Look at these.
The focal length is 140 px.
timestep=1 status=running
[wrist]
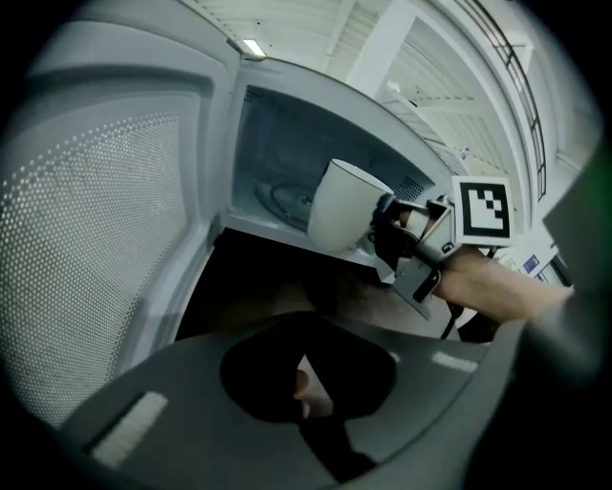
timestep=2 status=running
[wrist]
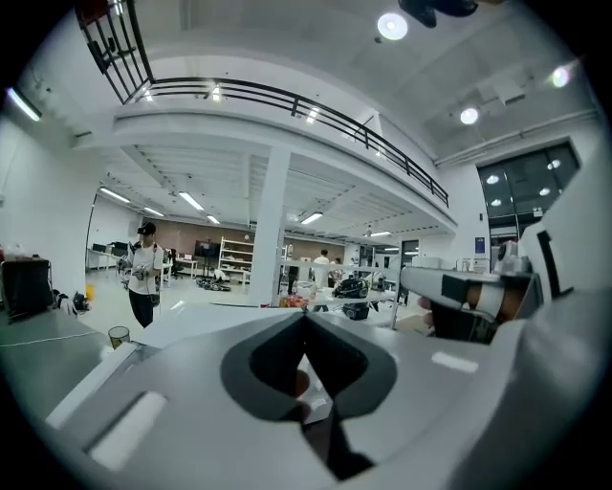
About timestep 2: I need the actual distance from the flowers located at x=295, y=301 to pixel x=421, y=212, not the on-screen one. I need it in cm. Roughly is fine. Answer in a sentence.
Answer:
It's about 298 cm.
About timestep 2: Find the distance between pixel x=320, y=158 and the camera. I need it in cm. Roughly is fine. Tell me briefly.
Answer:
About 146 cm.
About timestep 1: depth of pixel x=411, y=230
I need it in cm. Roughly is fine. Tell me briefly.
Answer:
Approximately 15 cm.
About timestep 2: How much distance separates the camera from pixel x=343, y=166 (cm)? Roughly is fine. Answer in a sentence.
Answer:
Its depth is about 156 cm.
